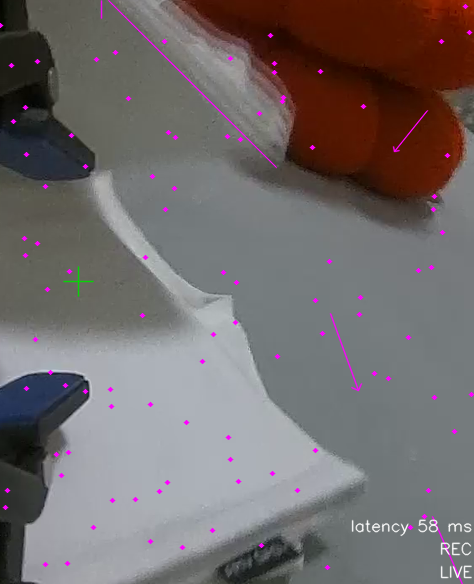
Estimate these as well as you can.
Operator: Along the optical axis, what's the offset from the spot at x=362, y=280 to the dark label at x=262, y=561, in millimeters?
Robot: -249 millimeters
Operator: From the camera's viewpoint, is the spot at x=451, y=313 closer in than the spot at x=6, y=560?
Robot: no
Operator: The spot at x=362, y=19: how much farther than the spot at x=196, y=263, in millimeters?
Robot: 122 millimeters
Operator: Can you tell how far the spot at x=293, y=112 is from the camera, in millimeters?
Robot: 506 millimeters
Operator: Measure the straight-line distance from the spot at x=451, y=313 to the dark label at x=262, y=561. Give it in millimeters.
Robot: 318 millimeters
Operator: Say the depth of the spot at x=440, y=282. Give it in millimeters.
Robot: 467 millimeters
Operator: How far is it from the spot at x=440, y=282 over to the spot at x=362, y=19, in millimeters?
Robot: 212 millimeters
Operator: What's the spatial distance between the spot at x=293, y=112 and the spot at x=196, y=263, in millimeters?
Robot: 238 millimeters
